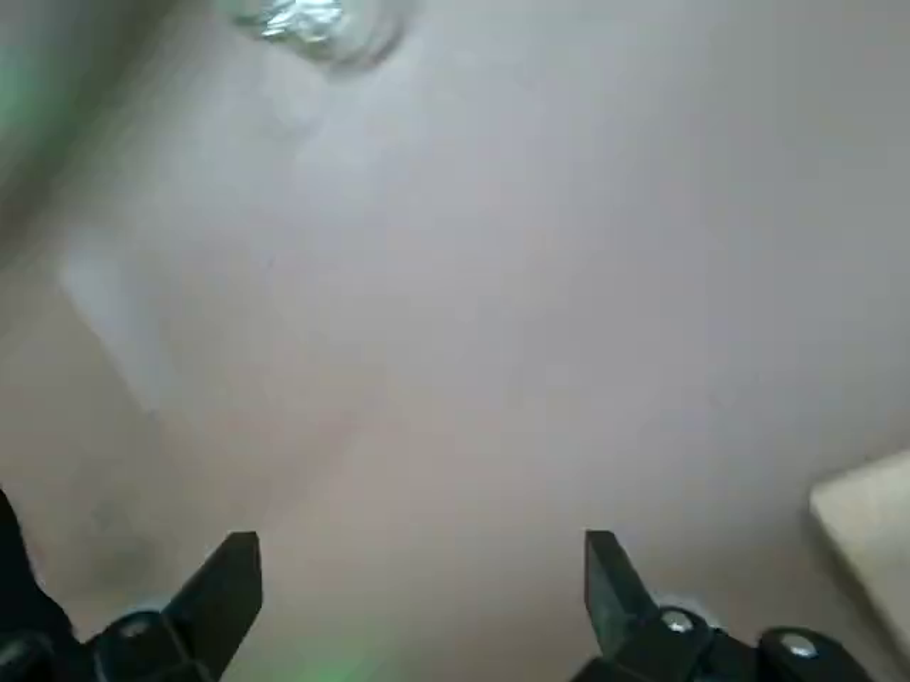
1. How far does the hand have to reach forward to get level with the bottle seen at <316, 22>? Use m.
0.267 m
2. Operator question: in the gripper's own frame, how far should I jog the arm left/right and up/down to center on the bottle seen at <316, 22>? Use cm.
9.3 cm left; 25.6 cm up
